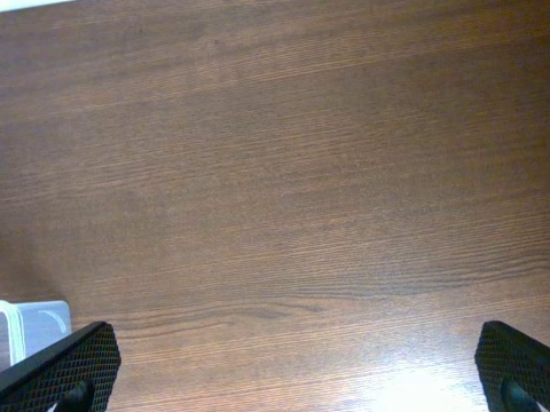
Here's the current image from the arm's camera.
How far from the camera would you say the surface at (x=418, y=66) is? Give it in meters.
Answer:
Looks like 0.442m.
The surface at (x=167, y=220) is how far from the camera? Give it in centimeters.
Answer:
I'd say 43.6cm.
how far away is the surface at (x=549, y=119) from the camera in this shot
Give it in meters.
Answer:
Estimated at 0.424m.
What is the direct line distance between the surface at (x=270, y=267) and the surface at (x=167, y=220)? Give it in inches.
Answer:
Somewhere around 5.2in.
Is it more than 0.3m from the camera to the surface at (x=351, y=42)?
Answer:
yes
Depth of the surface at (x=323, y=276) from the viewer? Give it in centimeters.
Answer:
It's roughly 41.6cm from the lens.
